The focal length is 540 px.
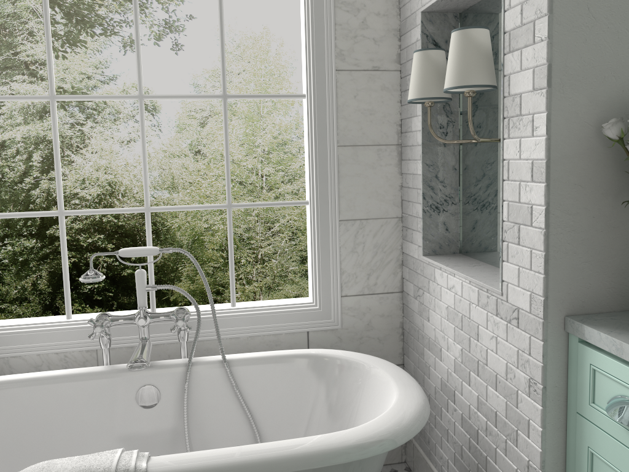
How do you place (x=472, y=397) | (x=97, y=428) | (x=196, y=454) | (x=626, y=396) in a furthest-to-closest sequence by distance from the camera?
(x=97, y=428), (x=472, y=397), (x=196, y=454), (x=626, y=396)

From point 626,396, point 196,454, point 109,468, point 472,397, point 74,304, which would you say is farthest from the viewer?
point 74,304

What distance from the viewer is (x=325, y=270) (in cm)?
271

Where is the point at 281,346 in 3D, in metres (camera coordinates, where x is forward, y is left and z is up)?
(2.71, 0.16, -0.66)

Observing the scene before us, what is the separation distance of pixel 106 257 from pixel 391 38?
592cm

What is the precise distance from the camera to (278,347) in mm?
2708

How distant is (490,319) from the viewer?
1907mm

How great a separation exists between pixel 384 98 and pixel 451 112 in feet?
1.21

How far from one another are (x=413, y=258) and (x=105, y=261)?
5852mm

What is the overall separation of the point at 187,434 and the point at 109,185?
567 cm

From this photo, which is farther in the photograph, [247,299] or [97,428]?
[247,299]

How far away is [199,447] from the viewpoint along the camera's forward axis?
233cm

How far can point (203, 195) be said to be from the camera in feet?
24.8

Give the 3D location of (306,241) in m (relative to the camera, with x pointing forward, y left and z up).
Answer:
(7.91, 0.12, -0.42)

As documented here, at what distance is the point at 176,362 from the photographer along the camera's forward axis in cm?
236

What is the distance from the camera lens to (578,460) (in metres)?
1.59

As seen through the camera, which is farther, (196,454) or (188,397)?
(188,397)

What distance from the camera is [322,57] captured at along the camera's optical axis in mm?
2610

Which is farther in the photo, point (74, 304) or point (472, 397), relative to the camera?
point (74, 304)

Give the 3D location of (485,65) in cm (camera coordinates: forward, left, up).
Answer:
(183, -57, 50)

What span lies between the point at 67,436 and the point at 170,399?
428 mm

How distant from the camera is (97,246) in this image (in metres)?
7.38

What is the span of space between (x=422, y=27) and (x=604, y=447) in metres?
1.75
